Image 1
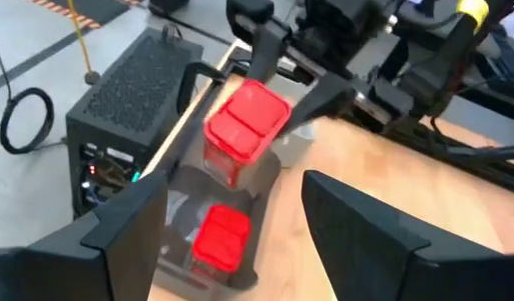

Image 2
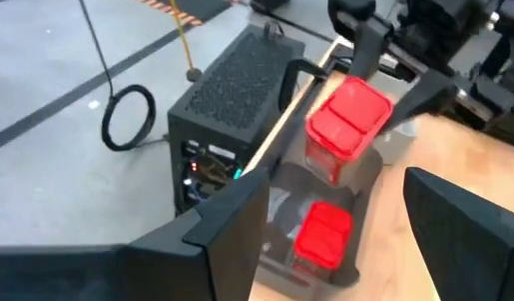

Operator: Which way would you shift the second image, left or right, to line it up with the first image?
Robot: Left.
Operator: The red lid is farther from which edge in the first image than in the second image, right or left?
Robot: Right.
